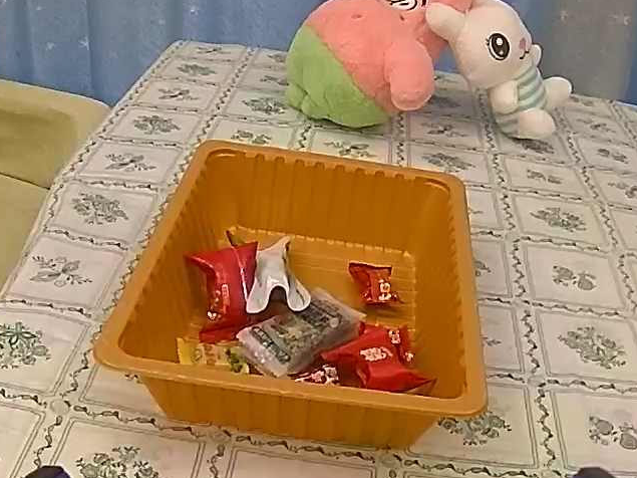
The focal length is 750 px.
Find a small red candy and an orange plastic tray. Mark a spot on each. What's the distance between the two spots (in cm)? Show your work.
Small red candy: pixel (375, 283), depth ≈ 55.0 cm
Orange plastic tray: pixel (343, 174), depth ≈ 59.2 cm
Difference in the image plane ≈ 9.0 cm
Depth difference = 59.2 − 55.0 = 4.2 cm
Straight-line distance = √(difference in the image plane² + depth difference²) = √(9.0² + 4.2²) = 9.9 cm
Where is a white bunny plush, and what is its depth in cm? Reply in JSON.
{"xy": [498, 54], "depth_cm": 75.4}
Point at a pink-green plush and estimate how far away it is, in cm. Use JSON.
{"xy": [372, 49], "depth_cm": 72.5}
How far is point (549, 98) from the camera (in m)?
0.823
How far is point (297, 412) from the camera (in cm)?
41.4
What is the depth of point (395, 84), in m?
0.712
